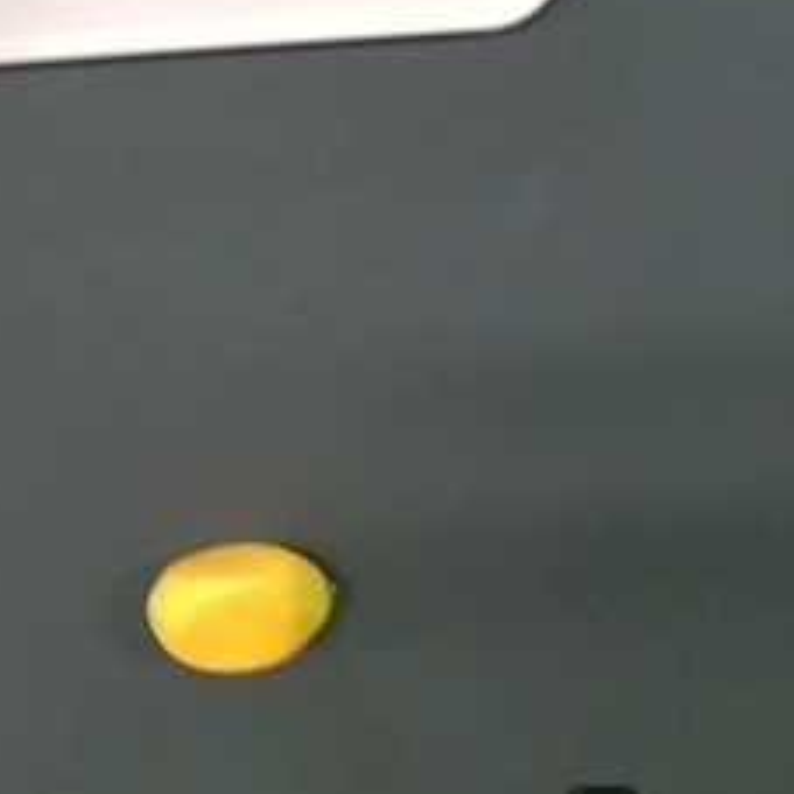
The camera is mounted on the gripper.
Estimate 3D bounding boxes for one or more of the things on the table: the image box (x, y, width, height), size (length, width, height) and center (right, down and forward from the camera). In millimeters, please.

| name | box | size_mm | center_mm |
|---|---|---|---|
| yellow lemon | [147, 542, 189, 133] | [84, 52, 37] | [-71, 95, 627] |

